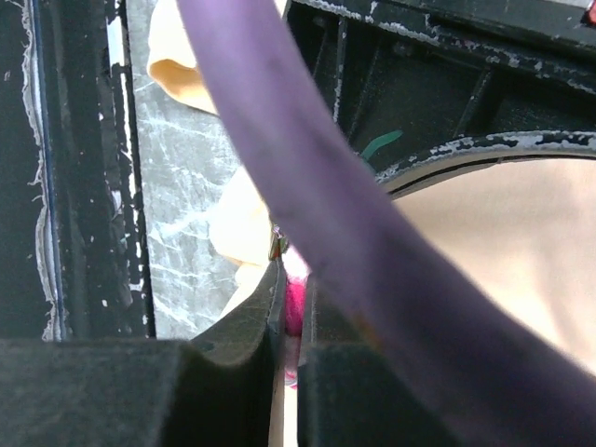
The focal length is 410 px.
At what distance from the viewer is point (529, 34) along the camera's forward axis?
0.066m

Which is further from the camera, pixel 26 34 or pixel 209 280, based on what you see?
pixel 26 34

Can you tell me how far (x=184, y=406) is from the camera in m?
0.035

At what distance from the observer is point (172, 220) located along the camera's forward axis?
0.248 m

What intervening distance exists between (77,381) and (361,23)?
9.6cm

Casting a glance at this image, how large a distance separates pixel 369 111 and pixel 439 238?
4.38 inches

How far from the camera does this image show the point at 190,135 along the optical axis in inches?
9.62

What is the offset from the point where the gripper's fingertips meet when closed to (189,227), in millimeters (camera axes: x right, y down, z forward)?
(-66, -16, 95)

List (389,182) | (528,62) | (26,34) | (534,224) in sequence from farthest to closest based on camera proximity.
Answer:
(26,34)
(534,224)
(389,182)
(528,62)

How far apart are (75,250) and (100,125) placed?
0.266 feet

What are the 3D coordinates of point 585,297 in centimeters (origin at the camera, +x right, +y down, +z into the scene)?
(13.7, 3.5, 18.6)

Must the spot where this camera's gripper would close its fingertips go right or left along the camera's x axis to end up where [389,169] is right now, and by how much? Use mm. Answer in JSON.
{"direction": "right", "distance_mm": 23}

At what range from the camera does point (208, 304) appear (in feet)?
0.790

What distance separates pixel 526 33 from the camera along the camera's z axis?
0.066 metres

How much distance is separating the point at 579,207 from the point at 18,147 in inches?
13.16

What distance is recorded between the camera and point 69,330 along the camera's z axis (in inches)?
10.37

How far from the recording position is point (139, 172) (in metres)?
0.256

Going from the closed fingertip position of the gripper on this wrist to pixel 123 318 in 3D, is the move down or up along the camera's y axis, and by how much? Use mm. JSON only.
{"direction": "down", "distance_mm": 41}

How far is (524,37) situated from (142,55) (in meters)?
0.242

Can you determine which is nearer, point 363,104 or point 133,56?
point 363,104

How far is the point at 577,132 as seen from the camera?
0.071m

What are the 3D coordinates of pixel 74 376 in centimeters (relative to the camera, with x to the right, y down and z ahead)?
(-1.8, 1.2, 3.2)

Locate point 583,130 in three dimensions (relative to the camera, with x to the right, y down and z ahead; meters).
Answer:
(0.056, -0.018, 0.076)

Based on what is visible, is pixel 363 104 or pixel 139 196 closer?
pixel 363 104

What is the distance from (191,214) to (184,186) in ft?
0.057

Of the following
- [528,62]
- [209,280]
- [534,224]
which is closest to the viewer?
[528,62]

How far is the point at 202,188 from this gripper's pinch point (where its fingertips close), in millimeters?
116
